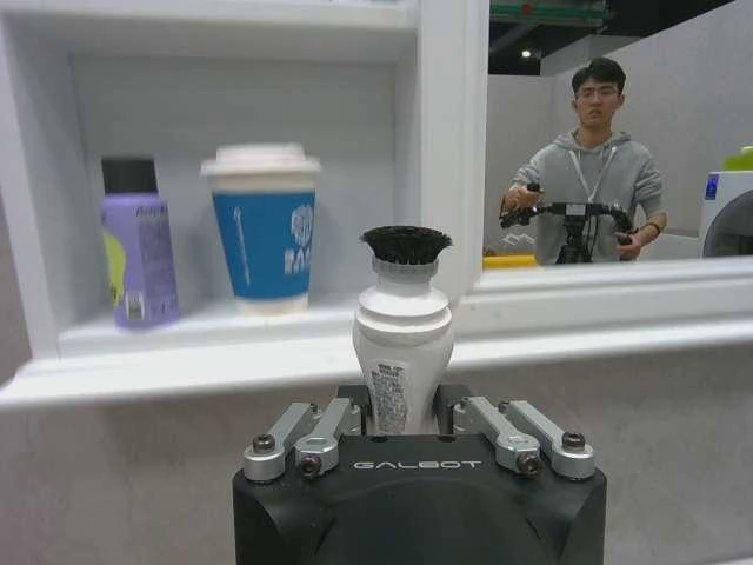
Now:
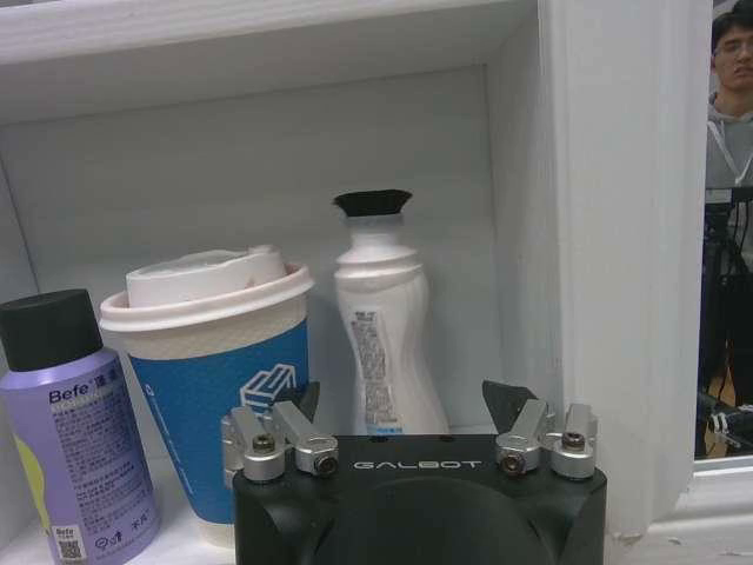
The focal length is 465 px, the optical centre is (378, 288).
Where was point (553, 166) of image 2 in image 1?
[417, 110]
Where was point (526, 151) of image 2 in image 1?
[407, 107]
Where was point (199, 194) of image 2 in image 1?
[209, 120]
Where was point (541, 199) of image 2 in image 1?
[412, 129]
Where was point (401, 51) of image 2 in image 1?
[346, 48]
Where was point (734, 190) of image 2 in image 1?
[587, 205]
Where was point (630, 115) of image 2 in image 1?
[450, 90]
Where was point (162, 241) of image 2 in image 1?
[181, 148]
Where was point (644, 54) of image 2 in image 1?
[456, 64]
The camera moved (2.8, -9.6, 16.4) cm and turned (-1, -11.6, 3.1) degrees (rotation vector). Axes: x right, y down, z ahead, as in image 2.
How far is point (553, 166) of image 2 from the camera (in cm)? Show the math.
Same point in image 1: (417, 110)
Lens distortion: small
With the camera's turn undone = (417, 110) rotated by (1, 11.6, -3.1) degrees = (505, 89)
Disparity in y = 89 − 166 = -77 px
Pixels from centre = 89 − 288 = -199 px
Depth = (focal length × move down − pixels from centre × move ahead) ÷ disparity = (465 × (-9.6) − (-199) × 16.4) ÷ (-77) = (-4464 − (-3263.6)) ÷ (-77) = -1200.4 ÷ (-77) = 15.6 cm
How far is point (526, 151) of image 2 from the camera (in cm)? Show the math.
Same point in image 1: (407, 107)
Lens distortion: small
With the camera's turn undone = (407, 107) rotated by (1, 11.6, -3.1) degrees = (494, 88)
Disparity in y = 88 − 151 = -63 px
Pixels from centre = 88 − 288 = -200 px
Depth = (focal length × move down − pixels from centre × move ahead) ÷ disparity = (465 × (-9.6) − (-200) × 16.4) ÷ (-63) = (-4464 − (-3280)) ÷ (-63) = -1184 ÷ (-63) = 18.8 cm
